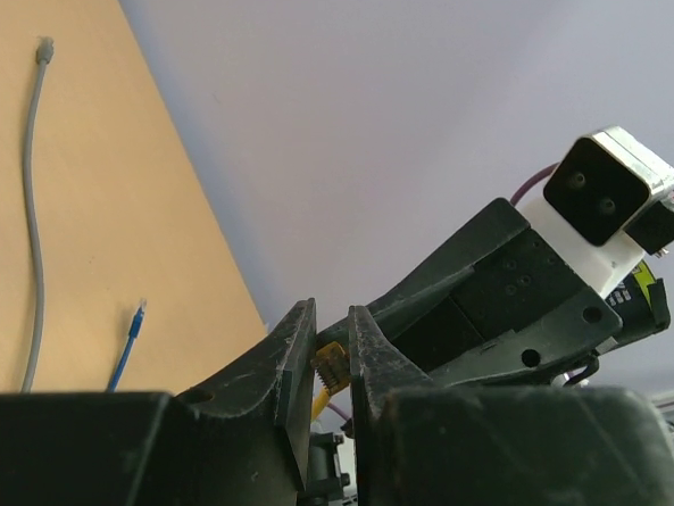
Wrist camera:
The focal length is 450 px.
The scene depth at the spot at <583, 182> is 20.5 centimetres.
Looking through the camera, the spot at <183, 114> is about 77.9 centimetres away.
From where the picture was taken, the spot at <226, 234> is about 81.9 centimetres away.
